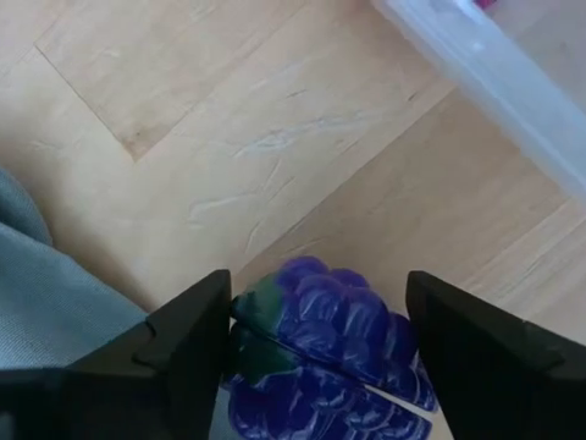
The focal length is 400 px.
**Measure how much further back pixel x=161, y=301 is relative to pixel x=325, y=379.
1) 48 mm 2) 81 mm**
1

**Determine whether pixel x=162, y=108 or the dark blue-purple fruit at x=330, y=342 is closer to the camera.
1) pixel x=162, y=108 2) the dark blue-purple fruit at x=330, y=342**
2

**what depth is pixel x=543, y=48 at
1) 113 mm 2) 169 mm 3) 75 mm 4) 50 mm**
1

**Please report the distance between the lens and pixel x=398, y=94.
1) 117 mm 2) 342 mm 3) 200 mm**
1

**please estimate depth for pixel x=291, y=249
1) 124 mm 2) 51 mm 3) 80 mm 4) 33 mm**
1

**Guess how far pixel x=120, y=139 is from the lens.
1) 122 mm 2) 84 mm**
1

